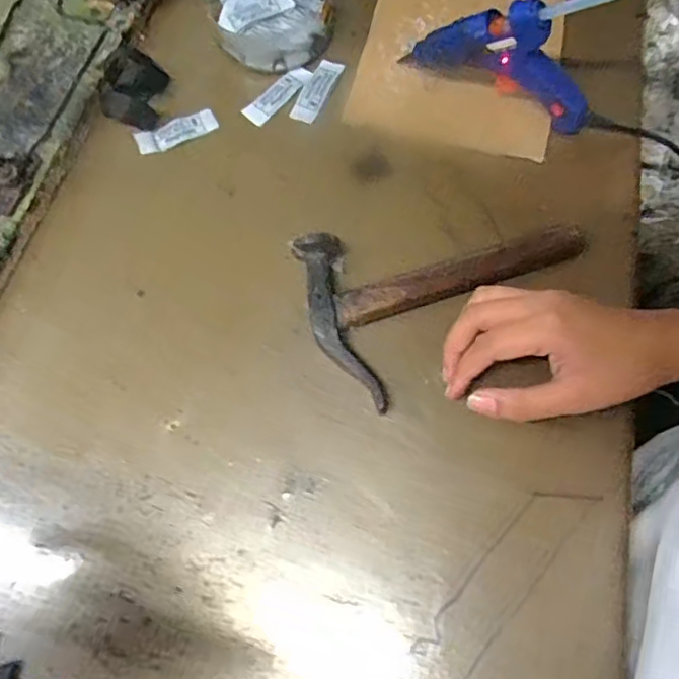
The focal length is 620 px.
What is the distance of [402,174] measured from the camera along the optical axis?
17.38 inches

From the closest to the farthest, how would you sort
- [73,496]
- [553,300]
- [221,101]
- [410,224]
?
1. [553,300]
2. [73,496]
3. [410,224]
4. [221,101]

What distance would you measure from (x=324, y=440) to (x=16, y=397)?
20.2 cm

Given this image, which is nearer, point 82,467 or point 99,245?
point 82,467

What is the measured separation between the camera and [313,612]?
0.36 meters

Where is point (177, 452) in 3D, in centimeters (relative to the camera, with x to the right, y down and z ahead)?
(-9.7, 6.6, 39.3)

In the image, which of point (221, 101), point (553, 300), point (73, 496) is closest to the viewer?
point (553, 300)

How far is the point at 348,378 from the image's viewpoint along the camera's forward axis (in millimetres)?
400

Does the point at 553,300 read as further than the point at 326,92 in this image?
No

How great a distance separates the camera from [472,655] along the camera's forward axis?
0.34 meters

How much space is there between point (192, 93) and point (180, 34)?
6.2 cm

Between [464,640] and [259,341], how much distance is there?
210 millimetres

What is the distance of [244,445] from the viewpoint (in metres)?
0.39

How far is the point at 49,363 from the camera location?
421mm

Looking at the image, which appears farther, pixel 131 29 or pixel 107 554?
pixel 131 29

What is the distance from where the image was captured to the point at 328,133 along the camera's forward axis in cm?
46.0

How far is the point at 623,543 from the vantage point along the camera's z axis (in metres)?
0.35

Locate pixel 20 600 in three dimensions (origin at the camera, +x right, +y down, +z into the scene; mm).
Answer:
(-176, 143, 372)

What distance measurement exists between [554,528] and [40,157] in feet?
1.41

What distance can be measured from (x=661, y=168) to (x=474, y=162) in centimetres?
22.0

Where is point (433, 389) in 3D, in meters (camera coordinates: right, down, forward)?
(0.061, 0.030, 0.394)

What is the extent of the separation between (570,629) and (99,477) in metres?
0.28

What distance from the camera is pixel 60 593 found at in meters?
0.37
